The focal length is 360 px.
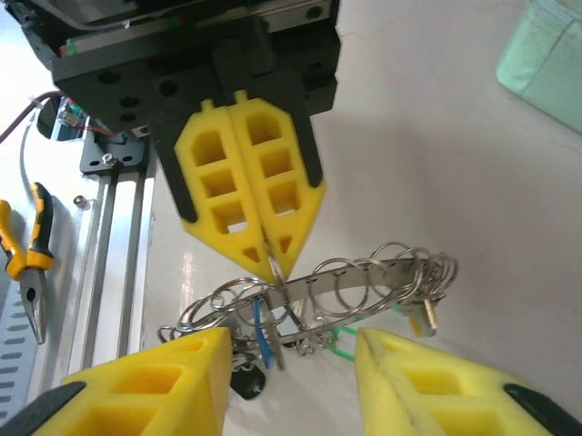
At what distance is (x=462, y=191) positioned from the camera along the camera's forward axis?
1.061 feet

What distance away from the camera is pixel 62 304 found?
1.007ft

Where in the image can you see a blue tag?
[260, 327]

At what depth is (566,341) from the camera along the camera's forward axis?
10.27 inches

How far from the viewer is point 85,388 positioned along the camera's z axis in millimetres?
62

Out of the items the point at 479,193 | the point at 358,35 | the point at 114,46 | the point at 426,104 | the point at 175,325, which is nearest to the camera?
the point at 114,46

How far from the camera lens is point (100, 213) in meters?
0.35

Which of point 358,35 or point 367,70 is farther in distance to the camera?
point 358,35

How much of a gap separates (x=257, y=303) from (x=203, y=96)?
7.4cm

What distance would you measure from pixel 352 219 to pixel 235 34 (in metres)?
0.23

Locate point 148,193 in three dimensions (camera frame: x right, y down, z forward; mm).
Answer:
(-139, -24, 354)

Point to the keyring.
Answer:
(356,282)

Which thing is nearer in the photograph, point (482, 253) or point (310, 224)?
point (310, 224)

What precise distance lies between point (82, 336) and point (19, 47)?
422 mm

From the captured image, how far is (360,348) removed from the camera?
3.52 inches

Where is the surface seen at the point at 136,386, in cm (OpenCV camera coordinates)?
(-3.1, 3.4, 7.1)

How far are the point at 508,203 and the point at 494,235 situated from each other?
1.42 inches

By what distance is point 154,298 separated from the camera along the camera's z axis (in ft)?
1.00

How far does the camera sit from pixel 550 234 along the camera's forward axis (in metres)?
0.30
